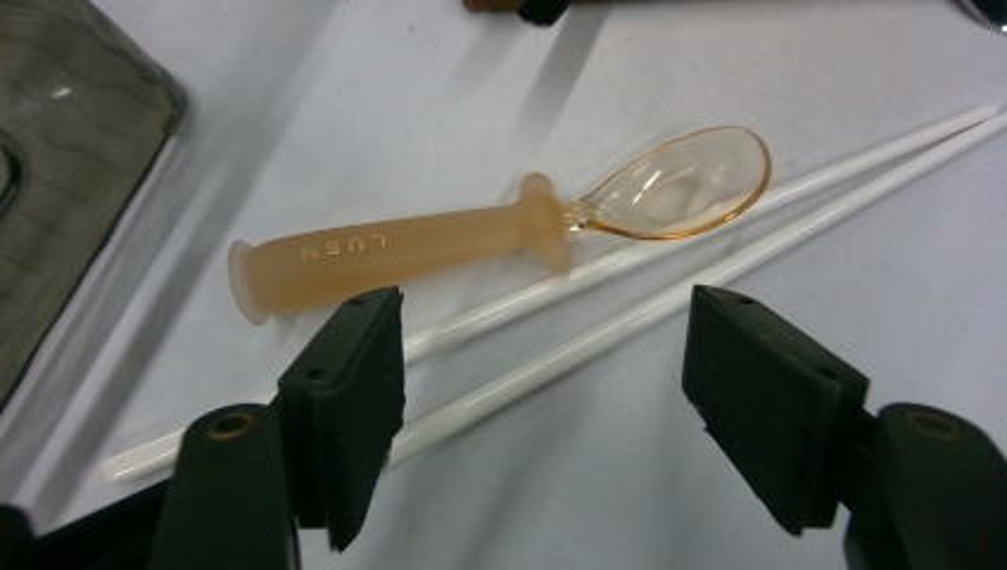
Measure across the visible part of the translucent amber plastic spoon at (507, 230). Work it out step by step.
Actual span ~ 14.0 cm
Edges: (236, 296), (770, 167)
Span in pixels = sqrt((770 - 236)**2 + (296 - 167)**2) = 549 px
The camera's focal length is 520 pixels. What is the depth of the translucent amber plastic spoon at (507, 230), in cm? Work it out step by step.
Depth = focal length * actual span / span in pixels = 520 * 14.0 / 549 = 13.3 cm
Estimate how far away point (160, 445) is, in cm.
12.7
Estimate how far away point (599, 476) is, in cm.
12.8
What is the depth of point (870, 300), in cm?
13.5
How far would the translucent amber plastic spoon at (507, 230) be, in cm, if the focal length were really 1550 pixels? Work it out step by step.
Depth = focal length * actual span / span in pixels = 1550 * 14.0 / 549 = 39.5 cm
